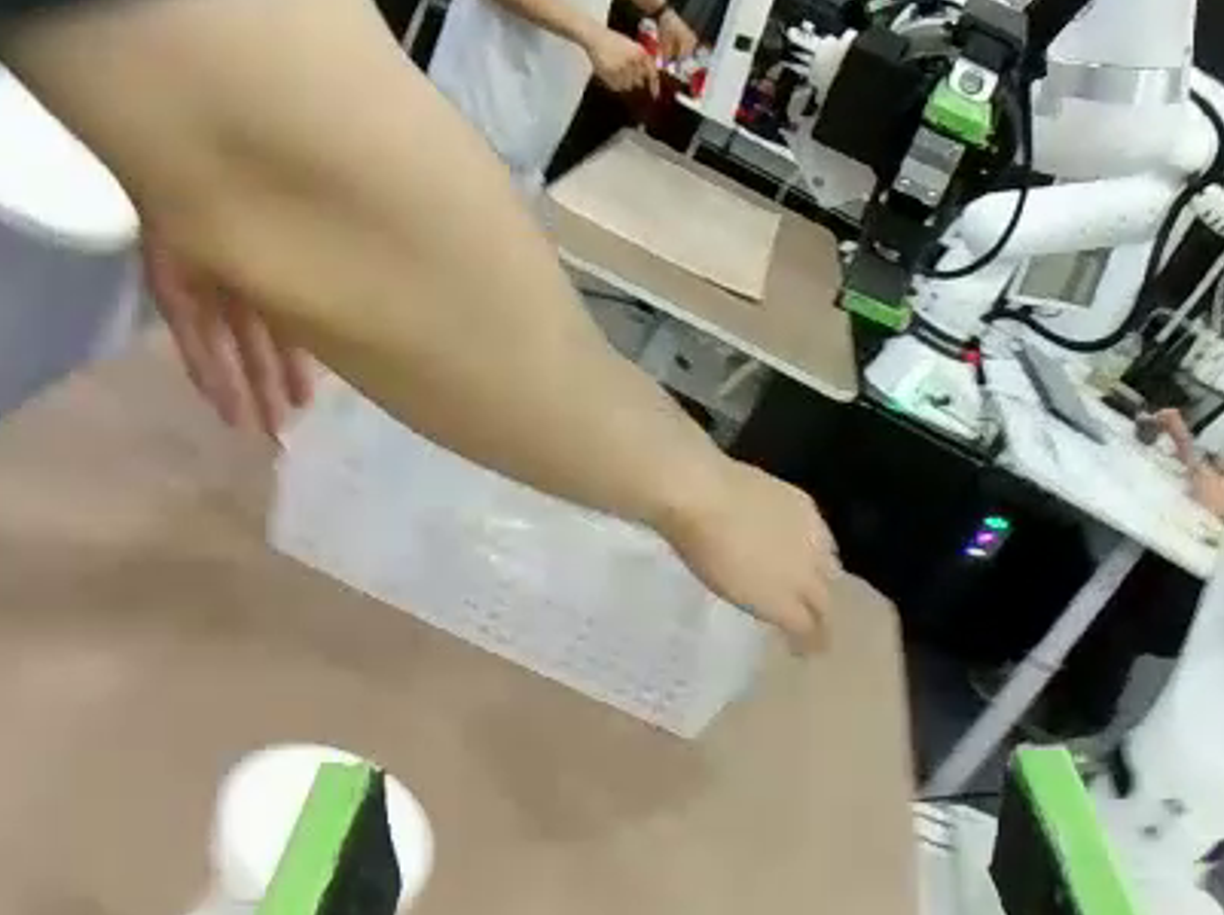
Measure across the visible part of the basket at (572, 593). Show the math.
Actual size ≈ 28.1 cm
Edges: (285, 454), (751, 682)
Size in pixels = √((751 − 285)² + (682 − 454)²) = 519 px
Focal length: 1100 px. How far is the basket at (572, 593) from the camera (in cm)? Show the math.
Distance from the camera = focal length × actual size ÷ size in pixels = 1100 × 28.1 ÷ 519 = 59.6 cm
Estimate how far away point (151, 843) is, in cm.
39.6
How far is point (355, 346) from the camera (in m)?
0.381
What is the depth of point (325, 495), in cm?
57.3
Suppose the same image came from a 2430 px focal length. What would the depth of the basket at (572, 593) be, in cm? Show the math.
Distance from the camera = focal length × actual size ÷ size in pixels = 2430 × 28.1 ÷ 519 = 131.6 cm
